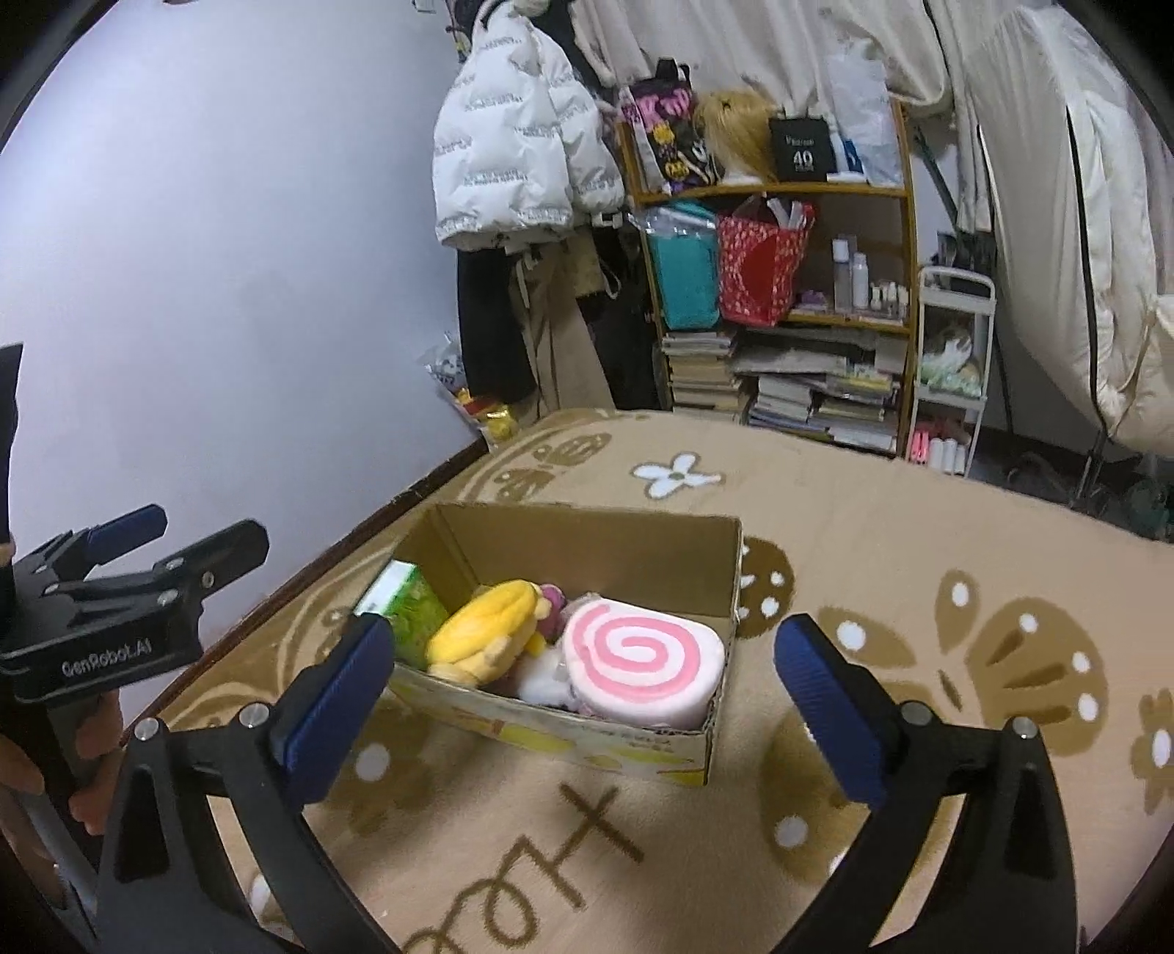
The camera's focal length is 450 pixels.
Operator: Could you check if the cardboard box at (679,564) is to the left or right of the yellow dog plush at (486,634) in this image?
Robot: right
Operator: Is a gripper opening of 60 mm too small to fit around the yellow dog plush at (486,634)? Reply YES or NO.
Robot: NO
